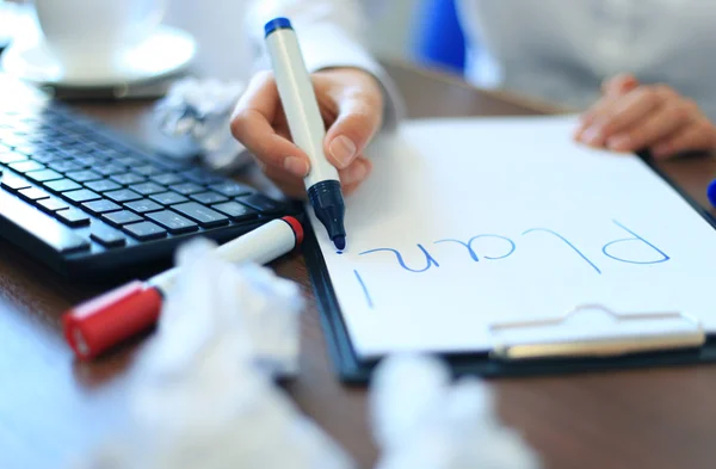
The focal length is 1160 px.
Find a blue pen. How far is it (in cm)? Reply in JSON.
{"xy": [307, 125], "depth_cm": 61.3}
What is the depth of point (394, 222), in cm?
61.0
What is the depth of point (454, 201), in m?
0.639
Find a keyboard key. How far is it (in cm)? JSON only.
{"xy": [201, 214], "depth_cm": 57.2}
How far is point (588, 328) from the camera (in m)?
0.503
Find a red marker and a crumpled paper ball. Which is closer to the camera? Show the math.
Red marker: at (148, 295), depth: about 49.6 cm
Crumpled paper ball: at (204, 118), depth: about 69.8 cm
Depths: 49.6 < 69.8
Closer to the camera: red marker
